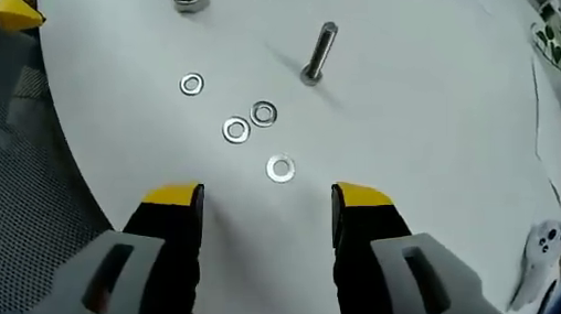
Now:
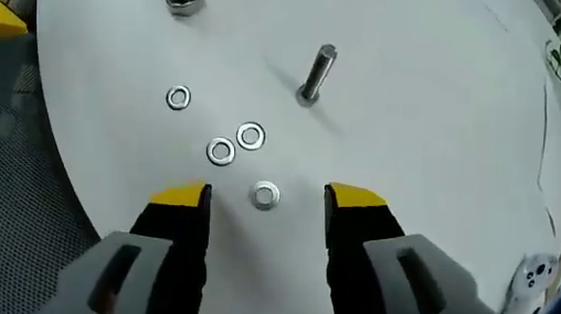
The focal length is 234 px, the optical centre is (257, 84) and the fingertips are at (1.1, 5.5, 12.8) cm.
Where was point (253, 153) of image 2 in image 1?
[266, 130]
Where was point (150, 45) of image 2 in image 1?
[160, 39]
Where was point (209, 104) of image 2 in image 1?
[221, 88]
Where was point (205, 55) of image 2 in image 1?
[214, 46]
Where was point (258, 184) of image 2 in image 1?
[274, 158]
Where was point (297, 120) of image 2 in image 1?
[303, 99]
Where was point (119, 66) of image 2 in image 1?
[130, 60]
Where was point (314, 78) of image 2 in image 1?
[317, 56]
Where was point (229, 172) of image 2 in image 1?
[245, 149]
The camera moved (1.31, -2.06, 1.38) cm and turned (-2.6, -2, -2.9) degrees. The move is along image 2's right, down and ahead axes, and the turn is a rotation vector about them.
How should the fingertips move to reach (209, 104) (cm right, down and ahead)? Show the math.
In image 1: (221, 88)
Lens distortion: small
Corrected for the turn = (221, 88) rotated by (2.6, 2, 2.9) degrees = (229, 76)
Disparity in y = 76 - 104 = -28 px
Pixels from centre = 76 - 84 = -8 px
Depth = (focal length × move down - pixels from centre × move ahead) / disparity = (234 × (-2.06) - (-8) × 1.38) / (-28) = (-482.04 - (-11.04)) / (-28) = -471 / (-28) = 16.8 cm
Right of the camera ≈ -3.6 cm
Down from the camera ≈ 1.5 cm
Offset = (right, down, depth) - fingertips = (-3.6, 1.5, 16.8) - (1.1, 5.5, 12.8) = (-4.7, -4.0, 4.0) cm
If I closed now, would that point be between the fingertips? no
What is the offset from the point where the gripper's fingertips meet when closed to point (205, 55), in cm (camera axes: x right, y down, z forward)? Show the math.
In image 1: (214, 46)
Lens distortion: small
Corrected for the turn = (214, 46) rotated by (2.6, 2, 2.9) degrees = (224, 33)
Disparity in y = 33 - 55 = -22 px
Pixels from centre = 33 - 84 = -51 px
Depth = (focal length × move down - pixels from centre × move ahead) / disparity = (234 × (-2.06) - (-51) × 1.38) / (-22) = (-482.04 - (-70.38)) / (-22) = -411.66 / (-22) = 18.7 cm
Right of the camera = (x - centre x) × depth / focal length = (205 - 257) × 18.7 / 234 = -4.2 cm
Down from the camera = (y - centre y) × depth / focal length = (55 - 84) × 18.7 / 234 = -2.3 cm
Offset = (right, down, depth) - fingertips = (-4.2, -2.3, 18.7) - (1.1, 5.5, 12.8) = (-5.3, -7.8, 5.9) cm
If I closed now, would that point be between the fingertips? no
